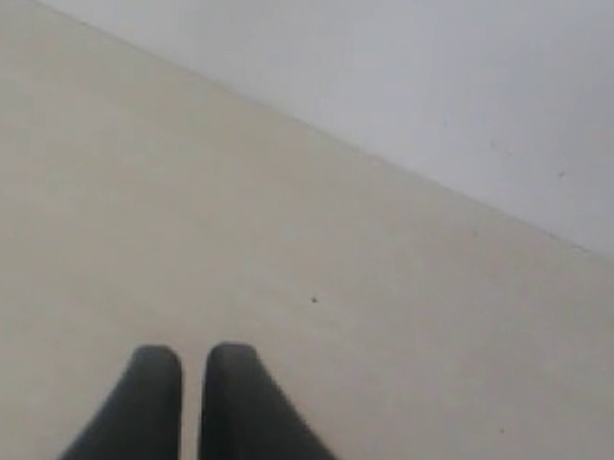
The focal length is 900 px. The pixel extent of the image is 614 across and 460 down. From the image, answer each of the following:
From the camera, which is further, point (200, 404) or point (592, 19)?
point (592, 19)

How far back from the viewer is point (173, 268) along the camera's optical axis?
0.444m

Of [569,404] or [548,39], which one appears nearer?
[569,404]

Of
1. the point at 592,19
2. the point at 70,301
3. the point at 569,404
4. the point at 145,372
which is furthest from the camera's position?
the point at 592,19

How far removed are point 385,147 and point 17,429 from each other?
0.389 m

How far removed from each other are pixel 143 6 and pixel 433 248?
263 millimetres

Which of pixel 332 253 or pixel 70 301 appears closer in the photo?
pixel 70 301

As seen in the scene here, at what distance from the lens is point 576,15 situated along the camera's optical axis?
58.6 cm

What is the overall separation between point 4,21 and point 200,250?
0.847 ft

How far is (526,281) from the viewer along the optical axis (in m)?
0.574

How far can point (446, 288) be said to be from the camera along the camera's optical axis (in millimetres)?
529

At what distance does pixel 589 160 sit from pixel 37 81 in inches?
14.57

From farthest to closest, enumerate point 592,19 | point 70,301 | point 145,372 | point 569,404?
1. point 592,19
2. point 569,404
3. point 70,301
4. point 145,372

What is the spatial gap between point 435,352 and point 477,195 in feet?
0.700

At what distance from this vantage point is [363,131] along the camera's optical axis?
2.130 feet

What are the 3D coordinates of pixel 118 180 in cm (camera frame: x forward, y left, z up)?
(49.0, 10.4, 2.7)

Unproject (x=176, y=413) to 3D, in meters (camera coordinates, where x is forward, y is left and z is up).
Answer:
(0.093, 0.013, -0.019)

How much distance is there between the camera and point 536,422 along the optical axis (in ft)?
1.498

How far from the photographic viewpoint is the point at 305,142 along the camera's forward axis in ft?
2.044

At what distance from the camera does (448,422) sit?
42.9cm

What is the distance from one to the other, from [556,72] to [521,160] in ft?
0.219

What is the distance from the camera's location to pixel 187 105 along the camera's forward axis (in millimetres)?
601

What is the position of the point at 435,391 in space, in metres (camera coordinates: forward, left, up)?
(0.445, -0.060, -0.077)
